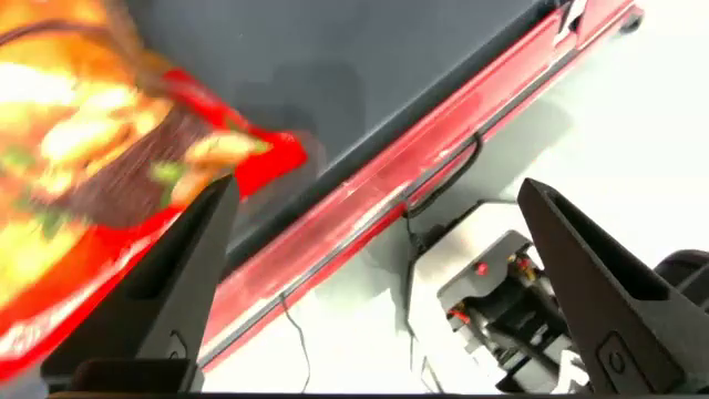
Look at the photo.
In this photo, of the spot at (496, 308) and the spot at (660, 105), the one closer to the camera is the spot at (496, 308).
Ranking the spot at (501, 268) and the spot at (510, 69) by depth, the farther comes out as the spot at (501, 268).
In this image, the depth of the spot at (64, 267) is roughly 0.160 m.
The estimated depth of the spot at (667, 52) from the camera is 1.121 m.
